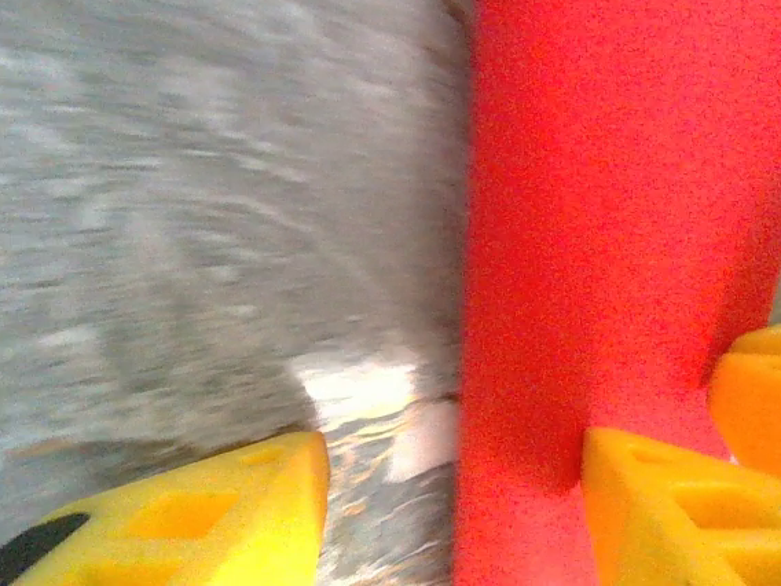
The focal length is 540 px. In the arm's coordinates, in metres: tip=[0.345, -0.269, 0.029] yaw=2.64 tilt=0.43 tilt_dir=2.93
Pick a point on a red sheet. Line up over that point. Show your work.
Red sheet: at (655, 62)
Going straight down, the gripper lands at: (425, 419)
Gap right in the image ≈ 0.043 m
Gap up in the image ≈ 0.065 m
Image right, in the arm's axes = (cos(yaw), sin(yaw)) = (cos(2.64), sin(2.64)) = (-0.877, 0.481)
Image up, in the arm's axes = (-sin(yaw), cos(yaw)) = (-0.481, -0.877)
Move = gap right × image right + gap up × image up = 0.043 × (-0.877, 0.481) + 0.065 × (-0.481, -0.877) = (-0.069, -0.036) m
Goal = tip + move = (0.345, -0.269) + (-0.069, -0.036) = (0.276, -0.305) m
Length of the move = √((-0.069)² + (-0.036)²) = 0.078 m
Lined up before the move (within 0.02 m)? 0.078 ≥ 0.02, so no
